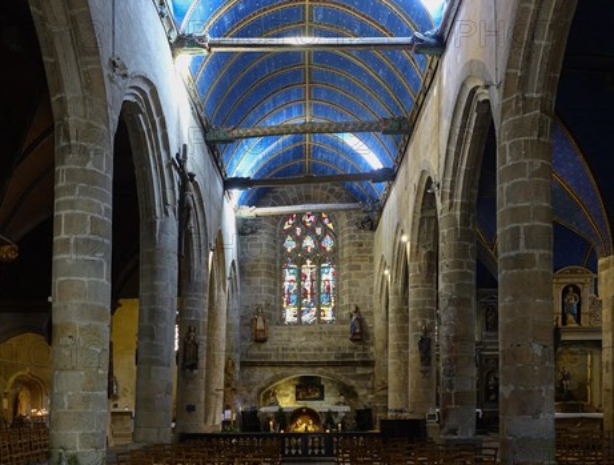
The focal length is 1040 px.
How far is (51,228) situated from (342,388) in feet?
53.1

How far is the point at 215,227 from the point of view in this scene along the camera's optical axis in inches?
1144

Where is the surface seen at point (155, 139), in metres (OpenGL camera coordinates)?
(-2.65, 1.62, -18.10)

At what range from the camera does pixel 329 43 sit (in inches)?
785

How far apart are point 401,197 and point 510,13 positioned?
14811mm

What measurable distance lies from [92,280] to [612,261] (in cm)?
1137

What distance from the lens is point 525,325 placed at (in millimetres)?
12650

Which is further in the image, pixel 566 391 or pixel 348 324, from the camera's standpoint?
pixel 348 324

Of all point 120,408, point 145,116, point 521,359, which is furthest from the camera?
point 120,408

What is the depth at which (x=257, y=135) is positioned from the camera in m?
26.0

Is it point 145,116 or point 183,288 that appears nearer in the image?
point 145,116

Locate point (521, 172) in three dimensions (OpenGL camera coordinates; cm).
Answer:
(268, 75, -1294)

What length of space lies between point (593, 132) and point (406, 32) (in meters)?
5.32

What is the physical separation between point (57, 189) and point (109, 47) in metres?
2.20

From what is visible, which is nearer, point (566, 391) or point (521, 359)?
point (521, 359)

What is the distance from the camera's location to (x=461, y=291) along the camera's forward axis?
18274mm

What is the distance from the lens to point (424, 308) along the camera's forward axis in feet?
78.3

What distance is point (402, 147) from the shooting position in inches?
1054

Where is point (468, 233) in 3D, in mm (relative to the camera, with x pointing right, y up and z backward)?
(2835, -23, -18239)

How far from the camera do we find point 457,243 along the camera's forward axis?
18260 millimetres

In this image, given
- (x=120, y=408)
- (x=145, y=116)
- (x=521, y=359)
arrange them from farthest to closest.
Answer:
(x=120, y=408) > (x=145, y=116) > (x=521, y=359)

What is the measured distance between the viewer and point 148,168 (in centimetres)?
1811

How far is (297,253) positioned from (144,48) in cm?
2471
